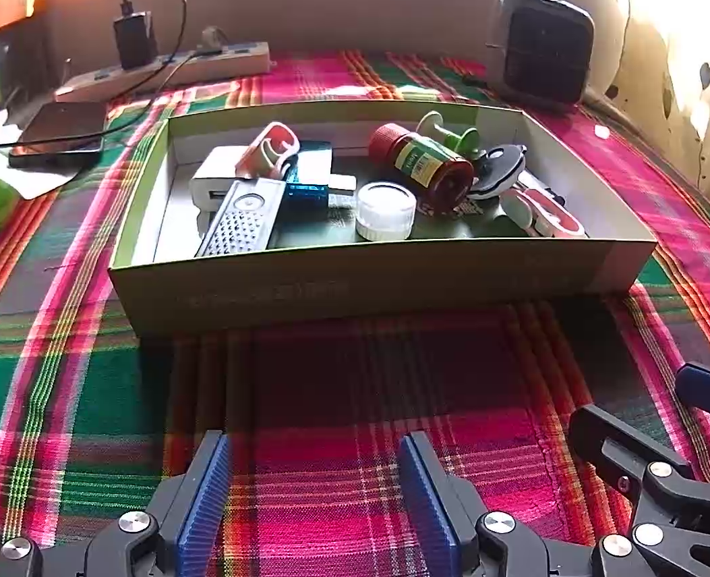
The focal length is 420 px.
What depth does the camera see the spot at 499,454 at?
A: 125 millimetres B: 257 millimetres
A
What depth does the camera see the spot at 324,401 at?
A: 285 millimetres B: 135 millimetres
B
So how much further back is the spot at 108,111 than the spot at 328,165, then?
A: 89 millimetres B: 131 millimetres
B
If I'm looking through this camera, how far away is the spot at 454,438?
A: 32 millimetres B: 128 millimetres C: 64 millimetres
B
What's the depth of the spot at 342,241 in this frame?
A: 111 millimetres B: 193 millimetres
B
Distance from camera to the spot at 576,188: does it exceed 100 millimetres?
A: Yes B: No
A
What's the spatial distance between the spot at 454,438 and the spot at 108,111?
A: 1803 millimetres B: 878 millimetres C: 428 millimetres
C
